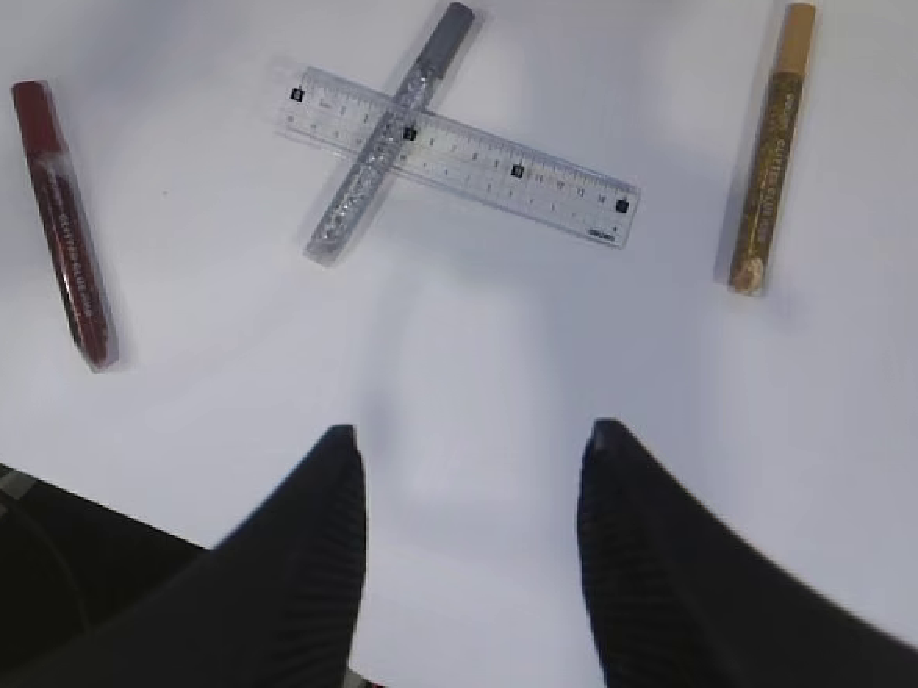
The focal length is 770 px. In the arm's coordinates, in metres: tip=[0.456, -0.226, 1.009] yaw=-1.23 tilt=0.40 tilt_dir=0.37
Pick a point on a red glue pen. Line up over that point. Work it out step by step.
Red glue pen: pixel (64, 219)
Where the gripper would land: (464, 325)
Offset right in the picture ≈ -0.172 m
Offset up in the picture ≈ 0.047 m
Picture right, in the arm's axes = (cos(yaw), sin(yaw)) = (cos(-1.23), sin(-1.23)) = (0.334, -0.942)
Picture up, in the arm's axes = (-sin(yaw), cos(yaw)) = (0.942, 0.334)
Move = offset right × picture right + offset up × picture up = -0.172 × (0.334, -0.942) + 0.047 × (0.942, 0.334) = (-0.013, 0.178) m
New position = tip + move = (0.456, -0.226) + (-0.013, 0.178) = (0.443, -0.048) m
Length of the move = √((-0.013)² + 0.178²) = 0.178 m
Already lined up (within 0.02 m)? 0.178 ≥ 0.02, so no
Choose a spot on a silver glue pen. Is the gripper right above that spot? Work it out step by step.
Silver glue pen: pixel (390, 132)
Where the gripper would land: (464, 325)
Offset right in the picture ≈ -0.033 m
Offset up in the picture ≈ 0.086 m
Picture right, in the arm's axes = (cos(yaw), sin(yaw)) = (cos(-1.23), sin(-1.23)) = (0.334, -0.942)
Picture up, in the arm's axes = (-sin(yaw), cos(yaw)) = (0.942, 0.334)
Move = offset right × picture right + offset up × picture up = -0.033 × (0.334, -0.942) + 0.086 × (0.942, 0.334) = (0.070, 0.060) m
New position = tip + move = (0.456, -0.226) + (0.070, 0.060) = (0.526, -0.166) m
Length of the move = √(0.070² + 0.060²) = 0.092 m
Lined up (within 0.02 m)? 0.092 ≥ 0.02, so no
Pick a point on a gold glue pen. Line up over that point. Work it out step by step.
Gold glue pen: pixel (773, 143)
Where the gripper would land: (464, 325)
Offset right in the picture ≈ 0.136 m
Offset up in the picture ≈ 0.080 m
Picture right, in the arm's axes = (cos(yaw), sin(yaw)) = (cos(-1.23), sin(-1.23)) = (0.334, -0.942)
Picture up, in the arm's axes = (-sin(yaw), cos(yaw)) = (0.942, 0.334)
Move = offset right × picture right + offset up × picture up = 0.136 × (0.334, -0.942) + 0.080 × (0.942, 0.334) = (0.121, -0.101) m
New position = tip + move = (0.456, -0.226) + (0.121, -0.101) = (0.577, -0.327) m
Length of the move = √(0.121² + (-0.101)²) = 0.158 m
Already lined up (within 0.02 m)? 0.158 ≥ 0.02, so no
